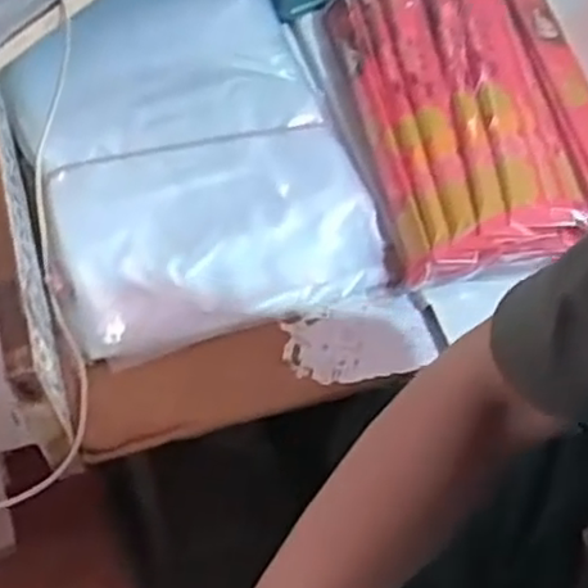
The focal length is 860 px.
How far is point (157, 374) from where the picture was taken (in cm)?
53.9

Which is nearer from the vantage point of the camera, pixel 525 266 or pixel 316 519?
pixel 316 519

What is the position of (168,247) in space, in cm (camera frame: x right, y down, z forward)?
(-8.2, -3.1, 56.3)

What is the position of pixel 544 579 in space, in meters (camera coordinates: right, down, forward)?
(0.152, 0.174, 0.516)

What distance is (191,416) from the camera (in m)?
0.53

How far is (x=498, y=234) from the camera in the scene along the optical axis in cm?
54.8

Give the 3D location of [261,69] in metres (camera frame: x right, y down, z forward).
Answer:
(-0.024, -0.166, 0.645)

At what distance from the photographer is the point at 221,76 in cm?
62.9

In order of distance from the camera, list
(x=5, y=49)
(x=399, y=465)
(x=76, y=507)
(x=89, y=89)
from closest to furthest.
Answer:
(x=399, y=465)
(x=5, y=49)
(x=89, y=89)
(x=76, y=507)

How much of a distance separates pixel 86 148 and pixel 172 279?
11.4 cm

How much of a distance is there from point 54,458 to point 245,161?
23.5cm

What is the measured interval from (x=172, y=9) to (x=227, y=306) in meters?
0.24

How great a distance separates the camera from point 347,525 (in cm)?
38.1

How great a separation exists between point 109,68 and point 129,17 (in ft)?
0.16

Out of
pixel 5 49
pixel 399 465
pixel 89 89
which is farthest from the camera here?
pixel 89 89

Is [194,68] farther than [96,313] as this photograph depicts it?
Yes

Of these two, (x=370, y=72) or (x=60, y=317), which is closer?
(x=60, y=317)

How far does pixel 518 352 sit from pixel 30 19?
389 millimetres

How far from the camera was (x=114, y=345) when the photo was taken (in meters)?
0.54

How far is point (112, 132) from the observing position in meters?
0.59

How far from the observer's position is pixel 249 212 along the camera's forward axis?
57.7cm

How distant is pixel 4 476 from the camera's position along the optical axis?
2.089 feet

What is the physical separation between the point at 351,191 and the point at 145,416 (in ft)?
0.68
